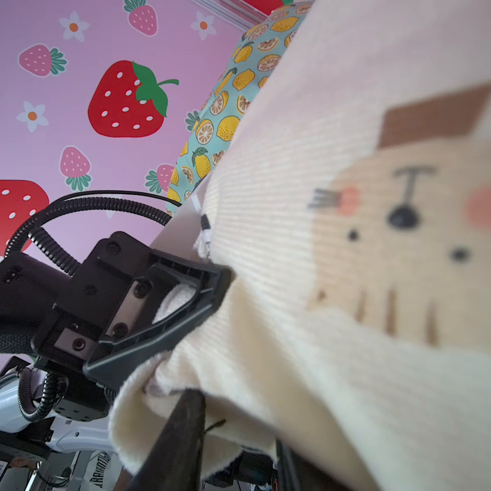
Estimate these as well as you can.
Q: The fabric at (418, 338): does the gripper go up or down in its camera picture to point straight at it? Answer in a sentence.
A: Aiming the end effector at the fabric at (418, 338) requires, in the camera image, a move up.
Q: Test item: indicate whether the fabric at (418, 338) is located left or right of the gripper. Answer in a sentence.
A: For alignment with the fabric at (418, 338), the direction of travel is right.
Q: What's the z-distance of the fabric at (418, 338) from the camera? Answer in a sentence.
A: The distance between the lens and the fabric at (418, 338) is 4.8 centimetres.
